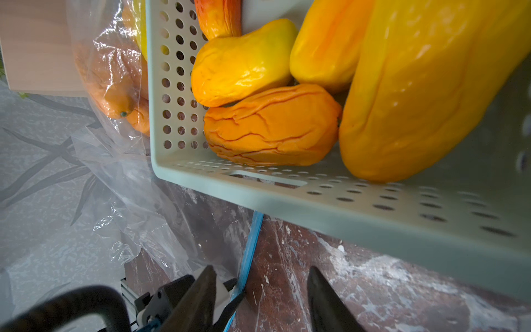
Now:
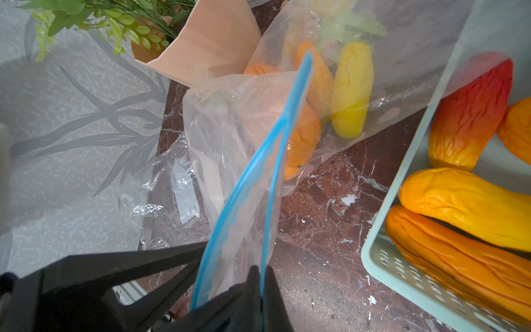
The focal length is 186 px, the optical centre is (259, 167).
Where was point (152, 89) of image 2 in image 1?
[96, 119]
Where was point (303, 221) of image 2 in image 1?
hidden
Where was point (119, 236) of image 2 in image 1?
[108, 253]
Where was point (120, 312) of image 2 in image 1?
moved
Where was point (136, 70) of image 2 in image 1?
[74, 108]
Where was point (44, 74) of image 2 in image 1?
out of view
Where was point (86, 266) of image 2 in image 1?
moved
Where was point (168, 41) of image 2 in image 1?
hidden
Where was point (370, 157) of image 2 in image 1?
hidden
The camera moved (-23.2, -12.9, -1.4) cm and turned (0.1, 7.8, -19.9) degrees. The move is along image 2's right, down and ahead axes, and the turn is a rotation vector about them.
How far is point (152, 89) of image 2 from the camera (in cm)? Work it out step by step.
Match in image 1: (96, 119)
Lens distortion: small, but non-square pixels can throw off triangulation
Estimated depth ≈ 60.1 cm
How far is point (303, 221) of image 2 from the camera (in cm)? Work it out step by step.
Match in image 1: hidden, so can't triangulate
Estimated depth ≈ 30.9 cm
